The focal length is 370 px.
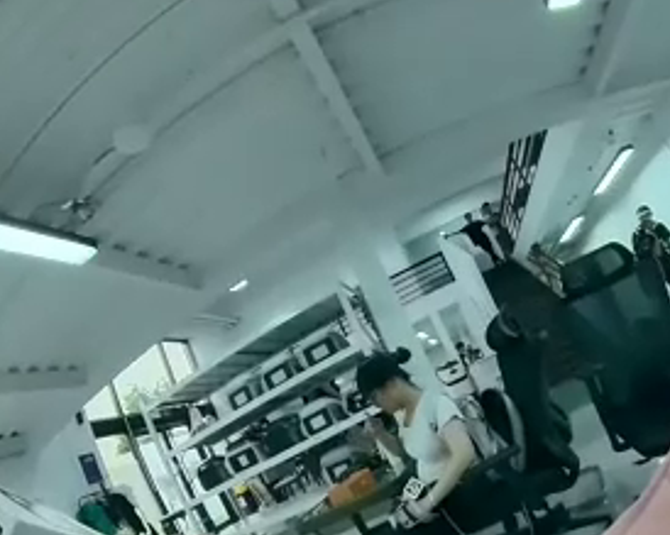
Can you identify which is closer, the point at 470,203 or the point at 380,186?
the point at 380,186

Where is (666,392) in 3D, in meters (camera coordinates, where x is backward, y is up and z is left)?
(-1.027, -0.427, -1.315)

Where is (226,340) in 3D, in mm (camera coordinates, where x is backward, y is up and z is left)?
(-4877, -870, 1402)

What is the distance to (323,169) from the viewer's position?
3.271m

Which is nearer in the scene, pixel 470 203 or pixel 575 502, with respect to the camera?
pixel 575 502

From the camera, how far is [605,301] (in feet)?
4.348

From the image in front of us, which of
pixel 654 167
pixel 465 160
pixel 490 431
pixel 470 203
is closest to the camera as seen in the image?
pixel 490 431

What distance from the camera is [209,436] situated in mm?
2807

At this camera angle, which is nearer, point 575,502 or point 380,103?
point 575,502

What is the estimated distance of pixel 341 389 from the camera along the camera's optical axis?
2.703 meters

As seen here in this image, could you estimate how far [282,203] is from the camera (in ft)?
11.379

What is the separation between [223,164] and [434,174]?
1652 mm

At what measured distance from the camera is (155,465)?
583.0 centimetres

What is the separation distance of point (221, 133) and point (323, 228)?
127.7cm

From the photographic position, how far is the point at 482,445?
1.287 metres

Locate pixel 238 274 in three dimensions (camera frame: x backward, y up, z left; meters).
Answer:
(-3.603, -0.049, 0.876)

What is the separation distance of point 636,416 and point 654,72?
362.0 centimetres

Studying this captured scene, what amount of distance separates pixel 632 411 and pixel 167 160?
115.68 inches

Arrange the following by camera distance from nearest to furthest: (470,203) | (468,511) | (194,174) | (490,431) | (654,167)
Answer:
(468,511) < (490,431) < (194,174) < (654,167) < (470,203)

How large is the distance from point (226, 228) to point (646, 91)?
13.485 feet

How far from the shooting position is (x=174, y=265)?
3517 mm

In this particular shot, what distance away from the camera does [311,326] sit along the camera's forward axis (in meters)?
2.898

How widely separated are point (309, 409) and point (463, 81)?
2739mm
